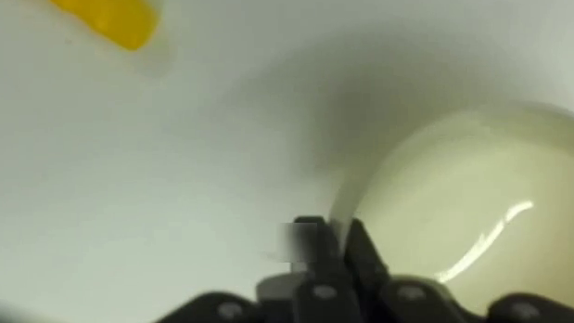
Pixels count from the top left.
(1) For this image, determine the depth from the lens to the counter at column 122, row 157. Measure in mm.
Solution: Close to 204 millimeters.
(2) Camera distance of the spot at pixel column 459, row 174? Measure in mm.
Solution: Close to 198 millimeters.
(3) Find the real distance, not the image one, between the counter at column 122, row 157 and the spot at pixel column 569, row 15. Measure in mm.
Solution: They're about 127 millimeters apart.
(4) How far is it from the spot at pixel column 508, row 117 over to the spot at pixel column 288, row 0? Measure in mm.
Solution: Approximately 67 millimeters.
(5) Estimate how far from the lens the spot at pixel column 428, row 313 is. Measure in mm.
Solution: 125 millimeters or so.
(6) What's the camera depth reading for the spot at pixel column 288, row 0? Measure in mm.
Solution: Somewhere near 183 millimeters.
